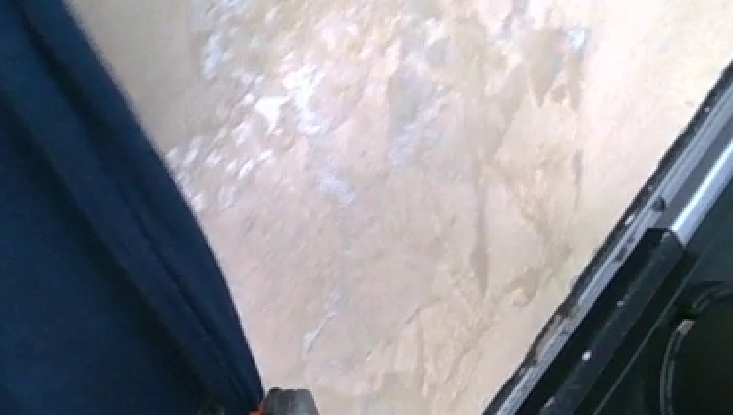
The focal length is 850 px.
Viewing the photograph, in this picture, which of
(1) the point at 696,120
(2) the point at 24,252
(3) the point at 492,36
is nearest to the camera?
(2) the point at 24,252

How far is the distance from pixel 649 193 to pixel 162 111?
0.192 metres

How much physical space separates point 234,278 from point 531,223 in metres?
0.111

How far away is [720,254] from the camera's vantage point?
32.9 cm

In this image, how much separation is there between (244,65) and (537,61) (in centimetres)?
10.8

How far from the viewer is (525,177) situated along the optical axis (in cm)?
29.2

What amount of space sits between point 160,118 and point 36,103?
0.110 feet

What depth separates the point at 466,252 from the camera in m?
0.280

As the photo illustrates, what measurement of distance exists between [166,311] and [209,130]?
0.169 feet

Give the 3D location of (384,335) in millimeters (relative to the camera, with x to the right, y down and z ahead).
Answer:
(5, 40, 264)

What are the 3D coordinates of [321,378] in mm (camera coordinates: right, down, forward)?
(-14, 52, 252)

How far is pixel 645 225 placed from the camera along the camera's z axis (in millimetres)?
324

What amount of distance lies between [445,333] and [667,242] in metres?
0.104

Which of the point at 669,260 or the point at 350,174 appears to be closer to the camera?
the point at 350,174

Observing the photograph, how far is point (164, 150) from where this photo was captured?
22.4 centimetres

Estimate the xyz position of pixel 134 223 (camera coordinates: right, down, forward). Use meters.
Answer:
(-0.059, 0.004, 0.211)

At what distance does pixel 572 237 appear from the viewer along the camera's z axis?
306mm

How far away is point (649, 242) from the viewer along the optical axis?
32.3 cm

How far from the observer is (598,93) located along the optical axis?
30.9 cm

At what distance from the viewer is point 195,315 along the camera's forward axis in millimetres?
212

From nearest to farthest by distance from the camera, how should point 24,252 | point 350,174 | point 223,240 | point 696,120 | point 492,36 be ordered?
1. point 24,252
2. point 223,240
3. point 350,174
4. point 492,36
5. point 696,120

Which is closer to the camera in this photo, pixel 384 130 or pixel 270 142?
pixel 270 142

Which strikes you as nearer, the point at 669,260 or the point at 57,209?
the point at 57,209
